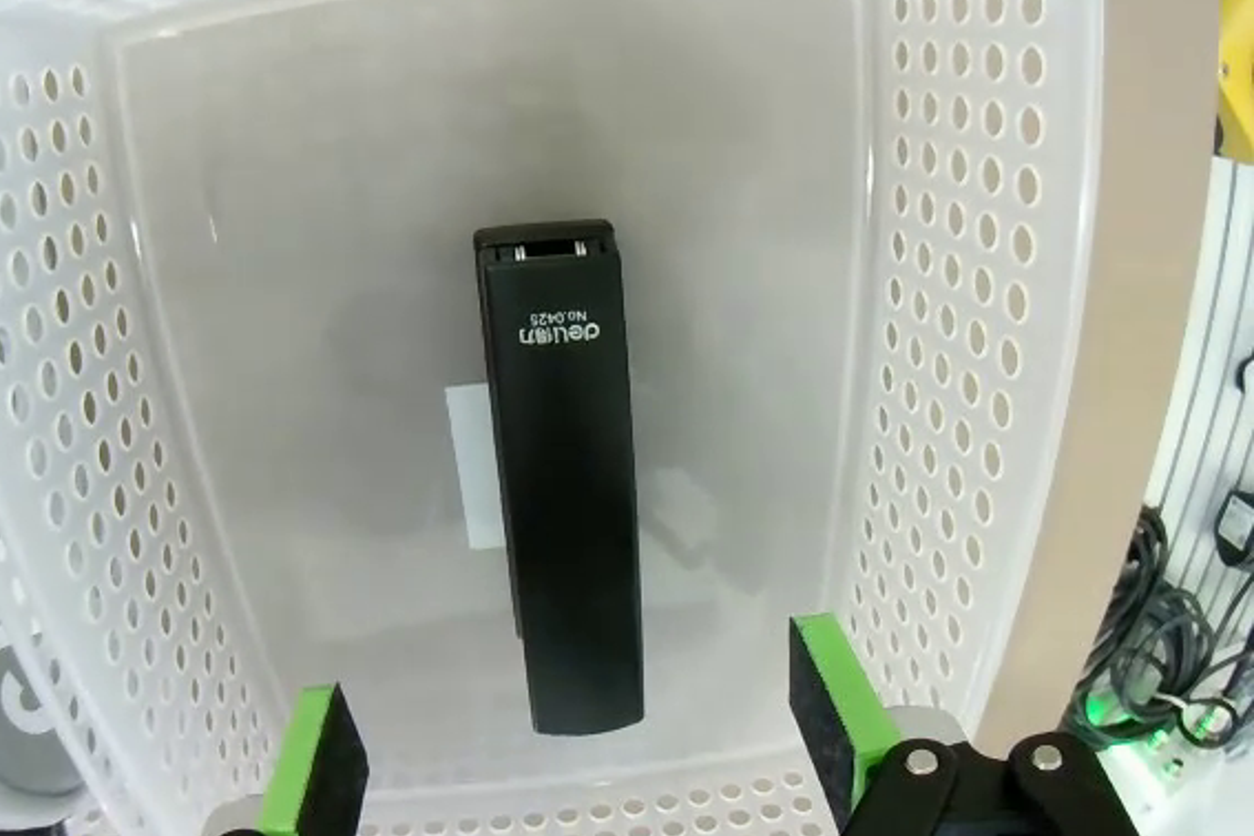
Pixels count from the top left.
Input: Can I get the width of the small black stapler seen at (556, 481)?
Output: Maybe 1.2 inches.
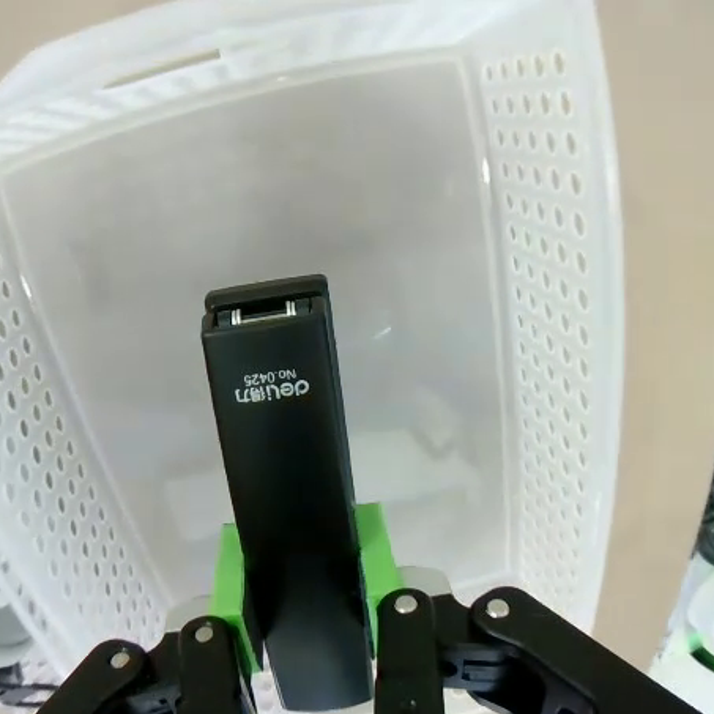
Input: Can I get the width of the stapler seen at (278, 473)?
Output: Maybe 1.2 inches.
